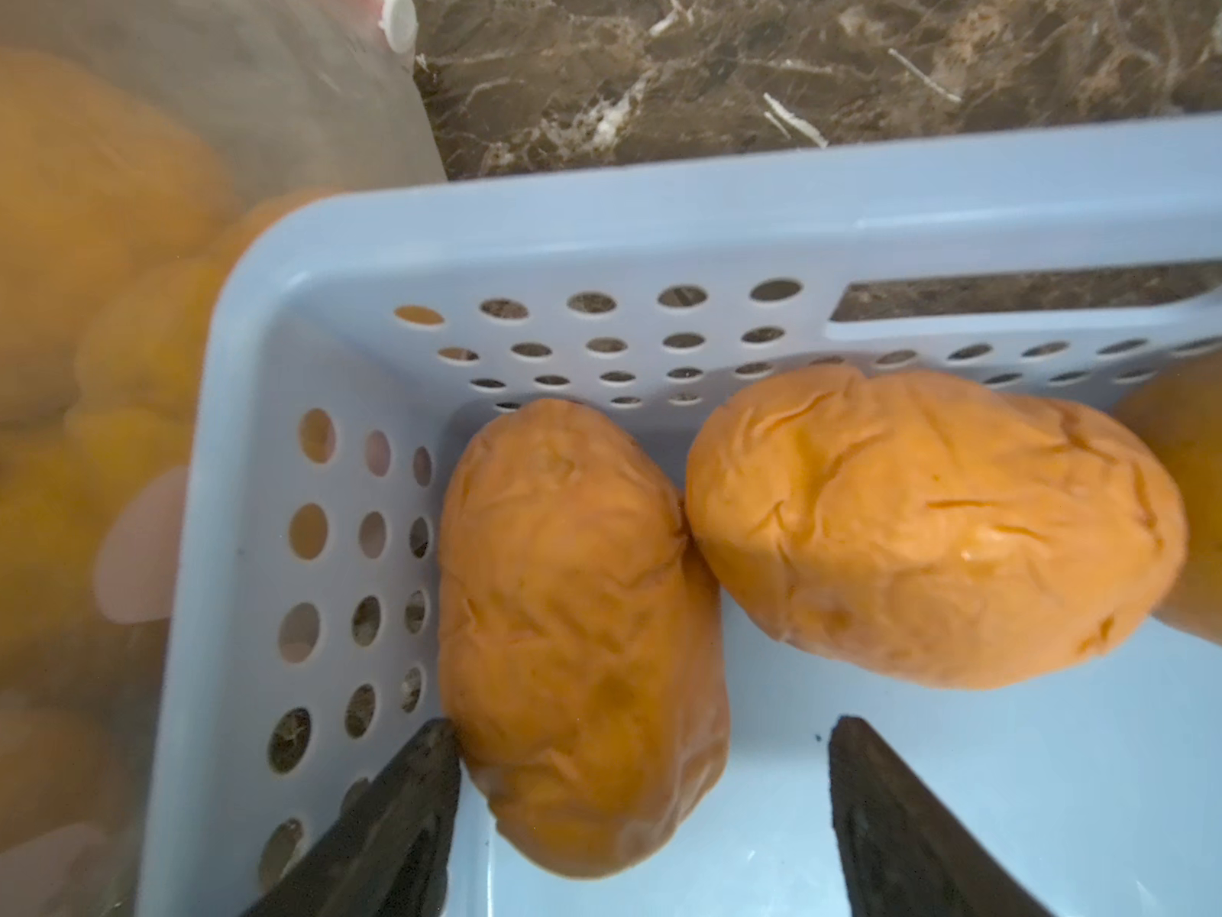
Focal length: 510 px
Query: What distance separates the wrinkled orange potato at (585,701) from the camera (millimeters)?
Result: Roughly 86 millimeters.
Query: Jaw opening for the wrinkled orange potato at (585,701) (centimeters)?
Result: Something like 5.3 centimeters.
